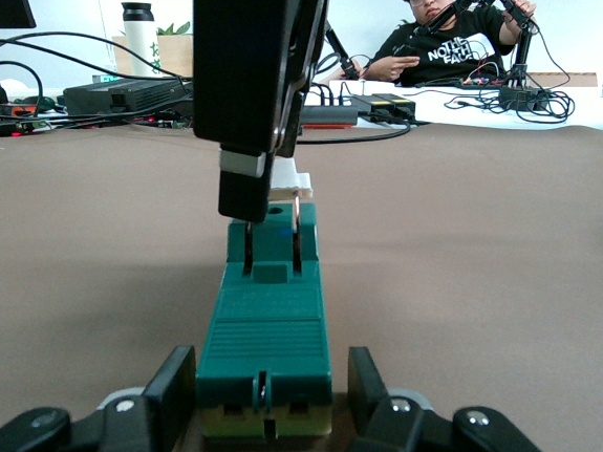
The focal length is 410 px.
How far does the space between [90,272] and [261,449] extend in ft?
0.530

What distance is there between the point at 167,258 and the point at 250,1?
0.174m

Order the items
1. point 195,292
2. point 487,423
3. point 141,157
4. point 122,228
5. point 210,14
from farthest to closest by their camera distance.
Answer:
1. point 141,157
2. point 122,228
3. point 195,292
4. point 210,14
5. point 487,423

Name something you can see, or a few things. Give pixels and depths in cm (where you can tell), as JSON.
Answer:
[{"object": "seated person", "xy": [440, 39]}, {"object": "load switch", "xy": [266, 336], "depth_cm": 14.2}, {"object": "dark flask", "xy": [137, 35], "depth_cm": 95.0}, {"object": "brown table", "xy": [512, 267], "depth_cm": 24.1}]

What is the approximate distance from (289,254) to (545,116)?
78.6 centimetres

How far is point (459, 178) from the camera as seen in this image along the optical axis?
1.312ft

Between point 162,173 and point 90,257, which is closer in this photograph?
point 90,257

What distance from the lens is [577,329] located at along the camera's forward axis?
18.8cm

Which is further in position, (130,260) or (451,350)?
(130,260)

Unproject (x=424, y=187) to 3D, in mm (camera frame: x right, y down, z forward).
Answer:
(114, -36, 378)

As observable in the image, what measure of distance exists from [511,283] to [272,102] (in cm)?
17.3

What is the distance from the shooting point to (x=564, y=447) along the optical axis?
13.4 cm

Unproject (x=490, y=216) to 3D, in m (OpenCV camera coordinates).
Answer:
(0.147, -0.007, 0.313)

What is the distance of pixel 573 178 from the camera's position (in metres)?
0.395

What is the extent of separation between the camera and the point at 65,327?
19.4 centimetres

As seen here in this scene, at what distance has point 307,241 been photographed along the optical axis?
0.609ft

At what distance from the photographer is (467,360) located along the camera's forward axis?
0.172 m

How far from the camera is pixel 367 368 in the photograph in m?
0.136
